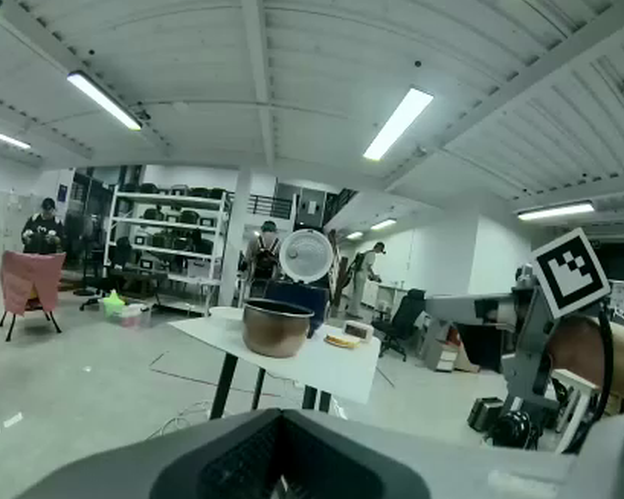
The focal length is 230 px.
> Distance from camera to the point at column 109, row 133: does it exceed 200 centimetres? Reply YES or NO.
YES
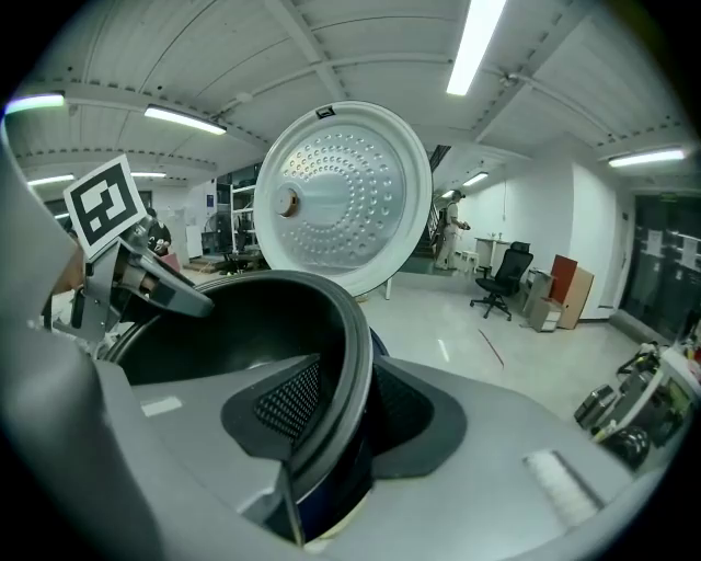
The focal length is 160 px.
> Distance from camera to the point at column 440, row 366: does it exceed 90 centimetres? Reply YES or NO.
YES
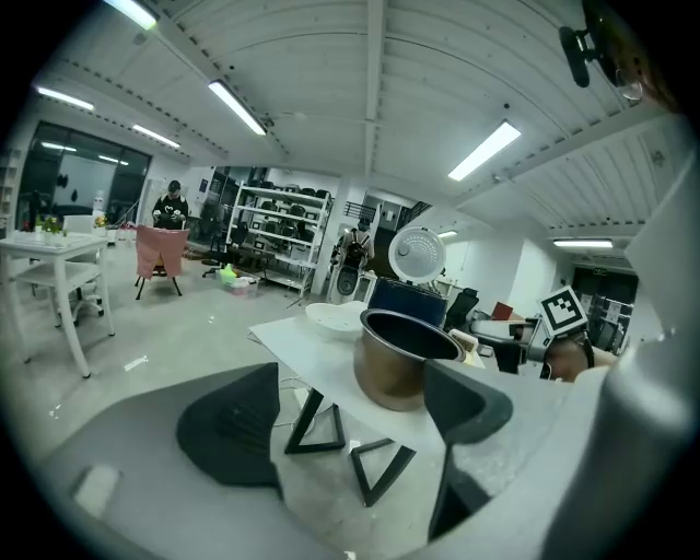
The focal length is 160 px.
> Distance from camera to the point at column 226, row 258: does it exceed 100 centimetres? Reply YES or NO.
YES
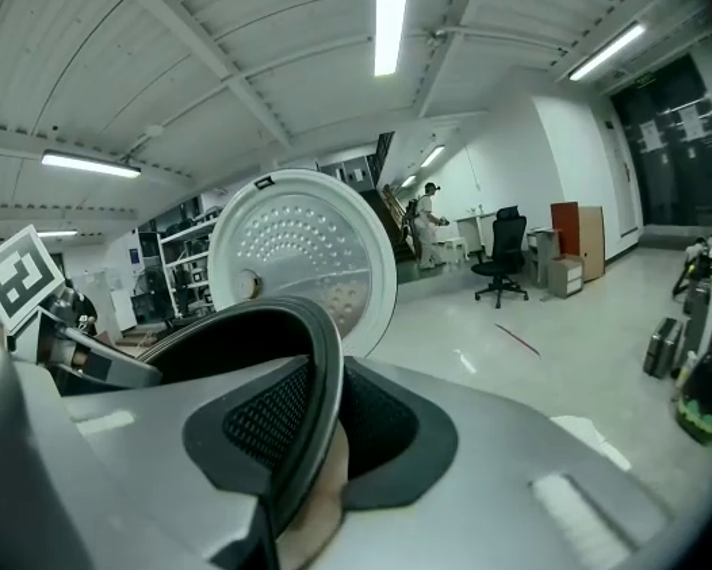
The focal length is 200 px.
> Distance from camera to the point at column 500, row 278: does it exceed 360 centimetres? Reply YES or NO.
NO
